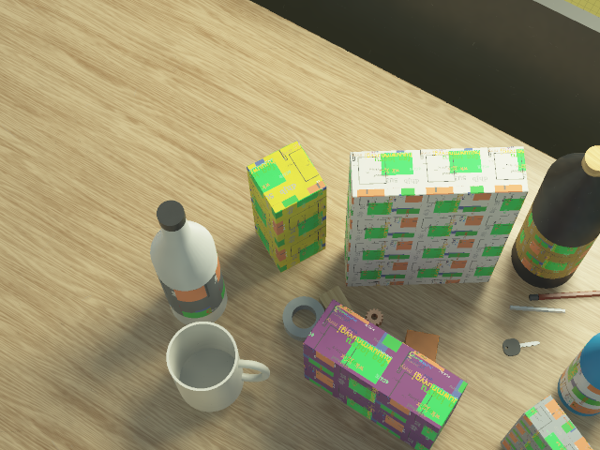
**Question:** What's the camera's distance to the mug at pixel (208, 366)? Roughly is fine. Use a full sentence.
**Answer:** The photo places the mug at pixel (208, 366) at a depth of 1.4 m.

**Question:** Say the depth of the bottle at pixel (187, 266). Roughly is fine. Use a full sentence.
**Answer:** In camera coordinates, the bottle at pixel (187, 266) has a depth of 1.3 m.

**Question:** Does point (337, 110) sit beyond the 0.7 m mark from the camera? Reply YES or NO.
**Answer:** YES

